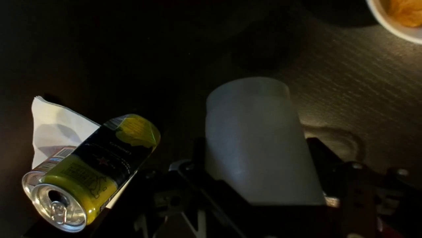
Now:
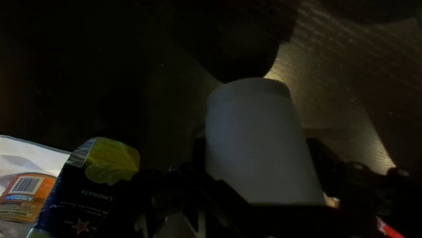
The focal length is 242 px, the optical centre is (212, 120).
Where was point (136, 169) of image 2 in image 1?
[156, 144]
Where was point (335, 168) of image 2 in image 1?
on the gripper
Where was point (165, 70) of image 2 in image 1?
[190, 58]
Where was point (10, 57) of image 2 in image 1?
[88, 41]
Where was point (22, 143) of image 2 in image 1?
[75, 115]
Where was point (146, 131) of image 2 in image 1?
[169, 114]
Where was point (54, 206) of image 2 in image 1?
[88, 145]
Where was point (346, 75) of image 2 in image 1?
[334, 71]
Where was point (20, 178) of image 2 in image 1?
[64, 148]
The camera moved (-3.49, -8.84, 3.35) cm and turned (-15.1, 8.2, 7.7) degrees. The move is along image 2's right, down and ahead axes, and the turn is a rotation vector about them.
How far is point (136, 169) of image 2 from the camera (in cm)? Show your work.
Same point in image 1: (156, 144)
Lens distortion: small
Corrected for the turn = (156, 144) rotated by (15.1, -8.2, -7.7) degrees = (117, 90)
Disparity in y = 90 − 169 = -79 px
Pixels from centre = 90 − 120 = -30 px
Depth = (focal length × move down − pixels from centre × move ahead) ÷ disparity = (242 × (-8.84) − (-30) × 3.35) ÷ (-79) = (-2139.28 − (-100.5)) ÷ (-79) = -2038.78 ÷ (-79) = 25.8 cm
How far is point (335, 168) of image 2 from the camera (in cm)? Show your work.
Same point in image 1: it moves with the camera, so can't triangulate
Estimated depth ≈ 12.8 cm
